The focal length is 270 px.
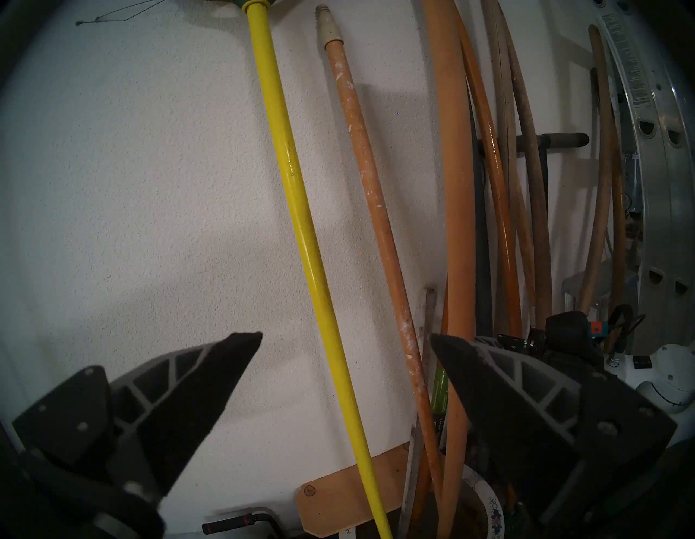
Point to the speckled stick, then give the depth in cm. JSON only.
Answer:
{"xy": [361, 151], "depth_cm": 33.5}

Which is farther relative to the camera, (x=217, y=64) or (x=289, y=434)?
(x=289, y=434)

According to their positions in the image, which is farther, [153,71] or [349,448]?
[349,448]

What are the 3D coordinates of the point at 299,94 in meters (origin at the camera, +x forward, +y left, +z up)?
(0.355, 0.066, 0.248)

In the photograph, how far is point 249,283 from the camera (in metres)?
0.41

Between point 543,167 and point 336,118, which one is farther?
point 543,167

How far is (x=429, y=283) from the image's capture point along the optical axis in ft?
1.73

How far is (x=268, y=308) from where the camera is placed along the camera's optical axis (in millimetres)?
427

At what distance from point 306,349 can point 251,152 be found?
335 millimetres

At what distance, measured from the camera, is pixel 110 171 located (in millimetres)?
298

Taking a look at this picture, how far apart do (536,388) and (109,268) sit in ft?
1.55

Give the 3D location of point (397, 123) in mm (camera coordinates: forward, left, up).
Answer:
(416, -85, 236)

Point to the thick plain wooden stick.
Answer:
(457, 187)

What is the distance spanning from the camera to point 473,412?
8.6cm

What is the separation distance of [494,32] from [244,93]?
1.401 ft

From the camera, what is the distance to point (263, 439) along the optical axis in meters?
0.50

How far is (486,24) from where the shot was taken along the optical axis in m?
0.41

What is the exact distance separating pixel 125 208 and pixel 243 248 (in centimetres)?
17.1

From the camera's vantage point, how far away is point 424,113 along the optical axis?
1.399 feet
